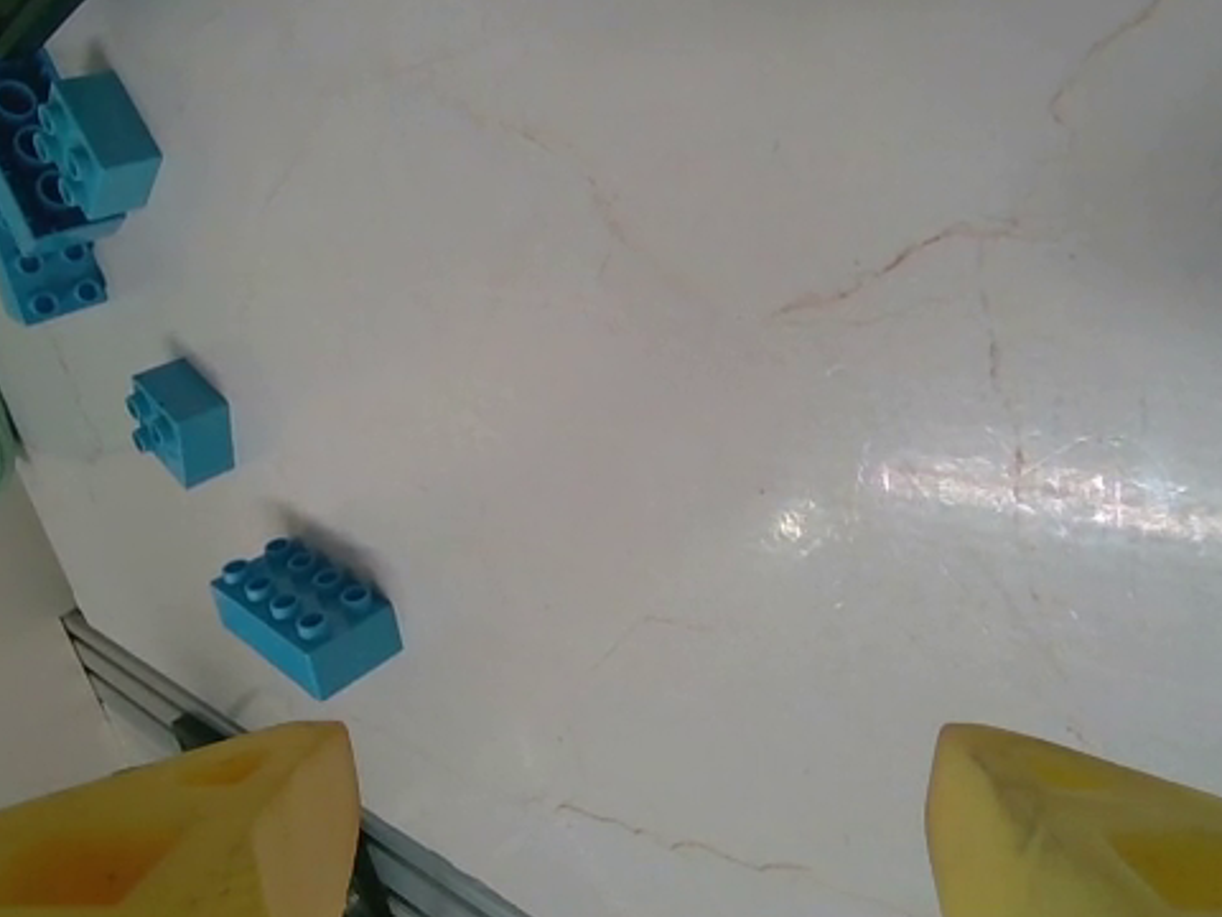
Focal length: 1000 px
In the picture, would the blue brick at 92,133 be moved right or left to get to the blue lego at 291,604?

right

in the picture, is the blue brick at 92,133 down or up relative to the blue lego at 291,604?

up

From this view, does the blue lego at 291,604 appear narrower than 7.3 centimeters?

yes

